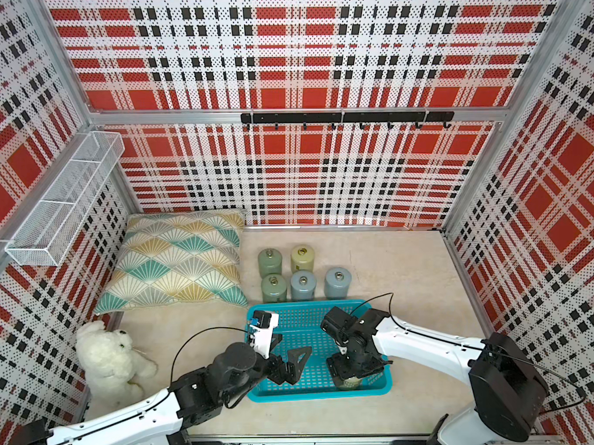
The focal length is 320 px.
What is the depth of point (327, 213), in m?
1.269
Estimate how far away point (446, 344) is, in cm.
50.7
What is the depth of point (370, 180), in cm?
113.7
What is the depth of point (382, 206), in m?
1.231
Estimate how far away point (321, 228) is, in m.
1.305
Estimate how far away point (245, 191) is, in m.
1.175
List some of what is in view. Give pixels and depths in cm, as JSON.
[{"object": "geometric fan pattern pillow", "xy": [187, 257], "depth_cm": 93.6}]
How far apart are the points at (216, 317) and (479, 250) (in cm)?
90.7
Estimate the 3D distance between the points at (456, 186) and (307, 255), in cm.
59.6
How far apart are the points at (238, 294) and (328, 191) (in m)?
0.520
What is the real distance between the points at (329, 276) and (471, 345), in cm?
53.3
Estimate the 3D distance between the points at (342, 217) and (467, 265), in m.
0.488
